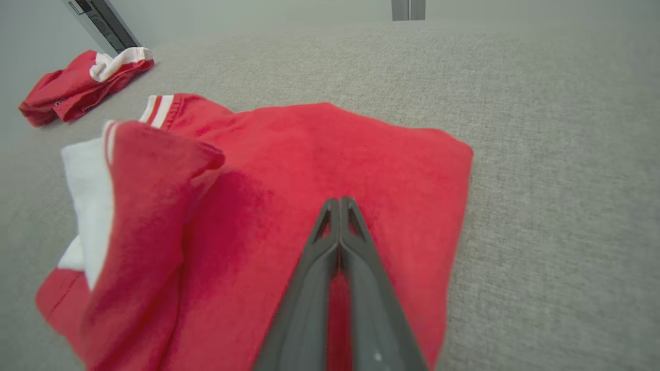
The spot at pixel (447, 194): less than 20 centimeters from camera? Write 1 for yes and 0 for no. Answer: 1
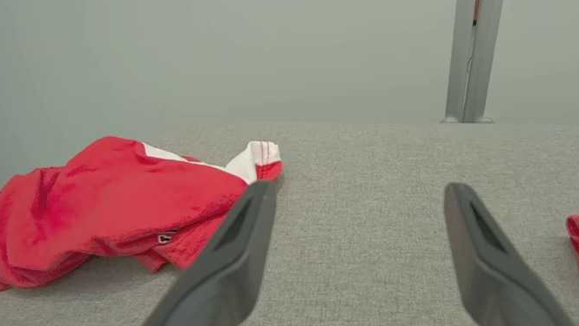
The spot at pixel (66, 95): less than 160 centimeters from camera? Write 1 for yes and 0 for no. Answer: 1
